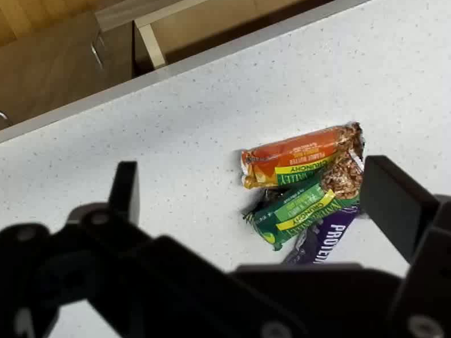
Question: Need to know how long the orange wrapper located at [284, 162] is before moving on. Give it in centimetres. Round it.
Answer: 12 centimetres, roughly.

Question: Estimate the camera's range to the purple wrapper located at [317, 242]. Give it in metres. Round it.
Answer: It's 0.45 metres away.

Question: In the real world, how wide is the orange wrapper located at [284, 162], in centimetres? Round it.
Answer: roughly 4 centimetres

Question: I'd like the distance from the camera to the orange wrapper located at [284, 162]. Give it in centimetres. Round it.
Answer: I'd say 41 centimetres.

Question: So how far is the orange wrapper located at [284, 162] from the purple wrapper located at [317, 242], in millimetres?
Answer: I'd say 111 millimetres.

